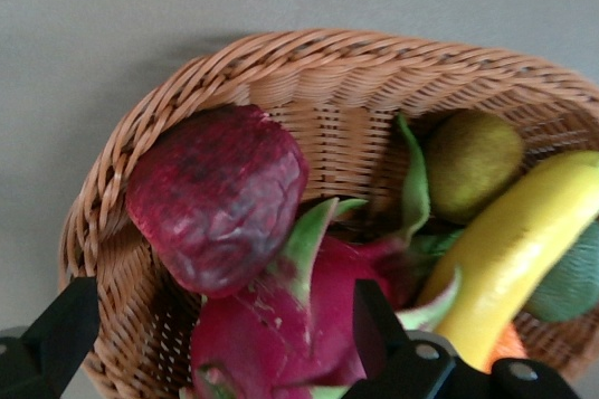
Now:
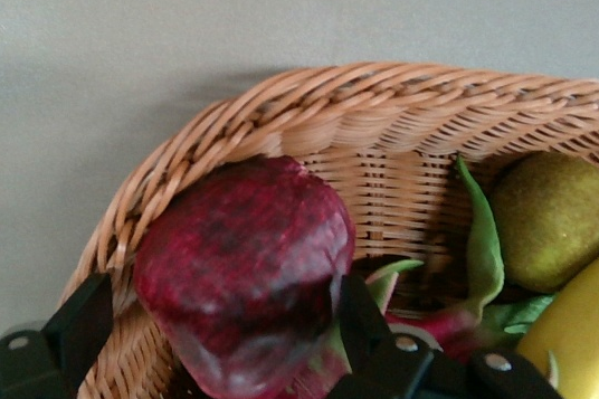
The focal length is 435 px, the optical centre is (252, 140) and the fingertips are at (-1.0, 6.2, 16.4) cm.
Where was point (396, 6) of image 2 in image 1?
out of view
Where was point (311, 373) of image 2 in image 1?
[268, 276]
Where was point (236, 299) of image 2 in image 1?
[204, 215]
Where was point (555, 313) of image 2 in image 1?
[465, 237]
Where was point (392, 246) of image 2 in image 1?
[343, 188]
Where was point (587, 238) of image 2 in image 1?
[494, 178]
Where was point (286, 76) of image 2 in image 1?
[253, 38]
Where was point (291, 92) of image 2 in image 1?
[256, 51]
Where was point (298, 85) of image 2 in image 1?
[263, 46]
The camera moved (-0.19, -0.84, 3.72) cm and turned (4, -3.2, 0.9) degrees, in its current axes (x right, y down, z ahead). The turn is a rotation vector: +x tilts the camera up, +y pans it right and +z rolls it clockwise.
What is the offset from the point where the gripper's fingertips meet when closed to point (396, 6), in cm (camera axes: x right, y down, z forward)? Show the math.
Match in image 1: out of view, so can't triangulate
Depth ≈ 21.9 cm
Right of the camera = (x − centre x) × depth / focal length = (396 − 252) × 21.9 / 435 = 7.2 cm
Down from the camera = (y − centre y) × depth / focal length = (6 − 140) × 21.9 / 435 = -6.7 cm
Offset = (right, down, depth) − fingertips = (7.2, -6.7, 21.9) − (-1.0, 6.2, 16.4) = (8.2, -12.9, 5.5) cm
If I closed now, would that point be between the fingertips? no
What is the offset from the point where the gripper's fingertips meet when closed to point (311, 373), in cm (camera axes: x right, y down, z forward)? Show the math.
Match in image 1: (268, 276)
Lens distortion: small
Corrected for the turn = (268, 276) rotated by (-4, 3.2, -0.9) degrees = (296, 310)
Shift in y = 310 − 373 = -63 px
Pixels from centre = 310 − 140 = 170 px
Depth = (focal length × move down − pixels from centre × move ahead) / shift = (435 × (-0.84) − 170 × 3.72) / (-63) = (-365.4 − 632.4) / (-63) = -997.8 / (-63) = 15.8 cm
Right of the camera = (x − centre x) × depth / focal length = (311 − 252) × 15.8 / 435 = 2.1 cm
Down from the camera = (y − centre y) × depth / focal length = (373 − 140) × 15.8 / 435 = 8.5 cm
Offset = (right, down, depth) − fingertips = (2.1, 8.5, 15.8) − (-1.0, 6.2, 16.4) = (3.1, 2.3, -0.6) cm
If I closed now, would that point be between the fingertips? no
